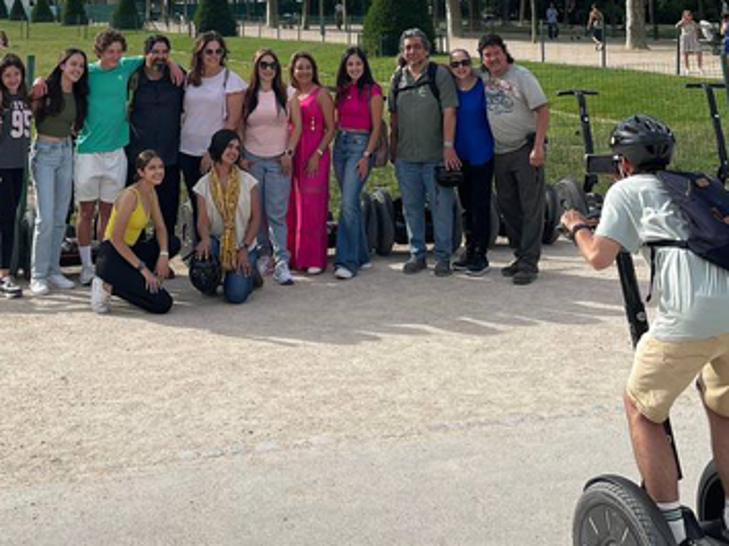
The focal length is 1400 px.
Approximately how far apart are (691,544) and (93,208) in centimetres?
633

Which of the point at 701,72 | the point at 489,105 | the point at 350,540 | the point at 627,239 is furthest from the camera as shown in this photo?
the point at 701,72

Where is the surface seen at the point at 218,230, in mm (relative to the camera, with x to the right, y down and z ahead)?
(-1001, -289, 9568)

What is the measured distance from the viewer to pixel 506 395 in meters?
7.30

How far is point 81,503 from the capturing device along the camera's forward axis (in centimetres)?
568

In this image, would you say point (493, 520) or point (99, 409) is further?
point (99, 409)

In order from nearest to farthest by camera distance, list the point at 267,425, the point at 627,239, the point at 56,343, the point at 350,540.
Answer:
the point at 627,239
the point at 350,540
the point at 267,425
the point at 56,343

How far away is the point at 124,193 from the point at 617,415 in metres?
3.64

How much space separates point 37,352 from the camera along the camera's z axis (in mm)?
8169

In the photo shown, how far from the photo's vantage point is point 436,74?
9.94 metres

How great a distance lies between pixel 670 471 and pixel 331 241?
6.73 meters

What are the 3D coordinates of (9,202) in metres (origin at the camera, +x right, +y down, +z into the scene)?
(-2.52, -0.50, 9.81)

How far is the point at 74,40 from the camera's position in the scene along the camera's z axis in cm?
6035

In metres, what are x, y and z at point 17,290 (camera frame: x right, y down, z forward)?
(-2.41, 0.12, 9.60)

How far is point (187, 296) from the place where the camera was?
9.78 m

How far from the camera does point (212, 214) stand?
31.3 feet

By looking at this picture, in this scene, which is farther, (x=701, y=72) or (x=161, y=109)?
(x=701, y=72)

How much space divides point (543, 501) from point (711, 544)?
49.5 inches

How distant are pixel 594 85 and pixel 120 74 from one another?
18.0 m

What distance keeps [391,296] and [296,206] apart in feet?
4.09

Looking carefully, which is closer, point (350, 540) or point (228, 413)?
point (350, 540)

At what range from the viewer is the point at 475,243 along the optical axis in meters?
10.4

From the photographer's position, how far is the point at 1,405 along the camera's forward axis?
7086mm
